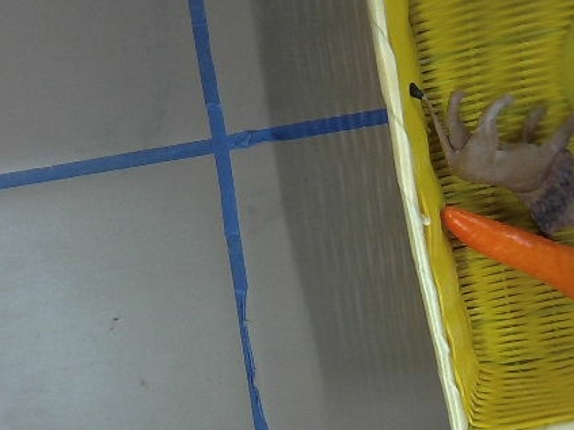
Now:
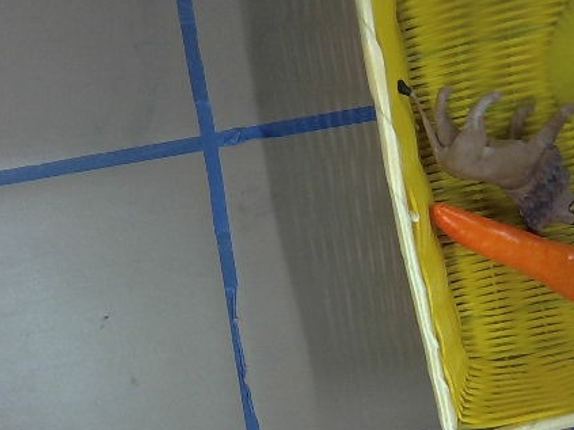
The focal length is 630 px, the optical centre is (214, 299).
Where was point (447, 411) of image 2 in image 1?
[457, 415]
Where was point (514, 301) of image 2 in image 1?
[525, 305]
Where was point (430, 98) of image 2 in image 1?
[442, 101]
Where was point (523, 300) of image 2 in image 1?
[534, 304]
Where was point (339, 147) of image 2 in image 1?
[350, 150]
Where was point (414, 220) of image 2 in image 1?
[425, 223]
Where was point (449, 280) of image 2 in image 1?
[460, 283]
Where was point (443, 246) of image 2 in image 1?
[454, 249]
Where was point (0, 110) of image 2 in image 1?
[12, 112]
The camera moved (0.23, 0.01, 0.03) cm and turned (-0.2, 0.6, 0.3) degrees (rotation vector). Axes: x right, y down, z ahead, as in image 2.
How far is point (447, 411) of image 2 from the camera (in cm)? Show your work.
In image 1: (457, 415)
Lens distortion: small
Without the rotation = (457, 415) rotated by (0.2, -0.6, -0.3) degrees = (450, 411)
Parallax in x = 450 − 447 = 3 px, too small to triangulate
Depth ≈ 37.8 cm
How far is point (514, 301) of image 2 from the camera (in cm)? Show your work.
In image 1: (525, 305)
Lens distortion: small
Without the rotation = (525, 305) rotated by (0.2, -0.6, -0.3) degrees = (517, 301)
Parallax in x = 517 − 514 = 3 px, too small to triangulate
Depth ≈ 42.8 cm
